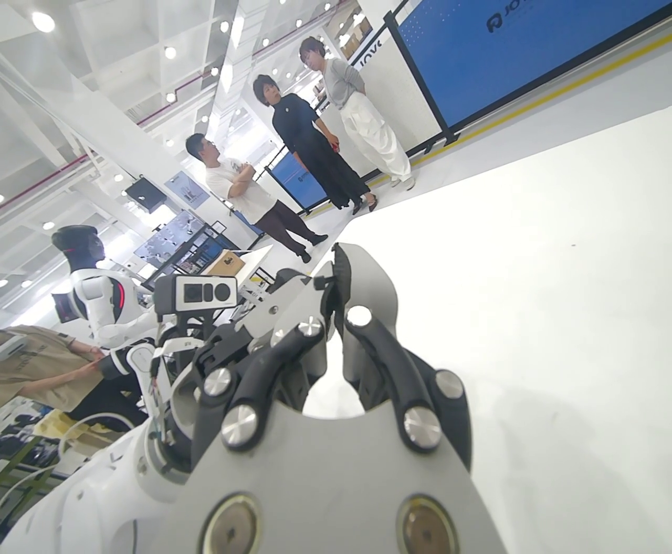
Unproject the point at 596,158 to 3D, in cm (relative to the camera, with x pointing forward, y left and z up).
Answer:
(30.5, -32.6, 13.6)

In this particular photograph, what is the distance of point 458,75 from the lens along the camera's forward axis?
1904 mm

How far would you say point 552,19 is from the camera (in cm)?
146.7

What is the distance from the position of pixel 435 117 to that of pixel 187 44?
440.0cm

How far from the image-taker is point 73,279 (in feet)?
3.943

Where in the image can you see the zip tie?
[320,284]

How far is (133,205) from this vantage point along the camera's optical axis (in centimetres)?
425.5

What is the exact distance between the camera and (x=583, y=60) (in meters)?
1.545

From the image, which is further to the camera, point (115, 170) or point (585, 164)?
point (115, 170)

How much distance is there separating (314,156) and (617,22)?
2140 mm

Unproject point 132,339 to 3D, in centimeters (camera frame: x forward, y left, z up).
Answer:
(126.2, 113.8, -40.3)

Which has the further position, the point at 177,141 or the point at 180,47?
the point at 177,141

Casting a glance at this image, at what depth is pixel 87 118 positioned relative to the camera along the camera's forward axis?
3.477m

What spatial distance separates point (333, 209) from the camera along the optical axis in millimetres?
3323

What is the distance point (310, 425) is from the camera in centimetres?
6.1

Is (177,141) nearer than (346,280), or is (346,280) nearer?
(346,280)

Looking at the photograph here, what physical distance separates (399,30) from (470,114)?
88.5cm

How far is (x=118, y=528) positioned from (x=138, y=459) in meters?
0.051
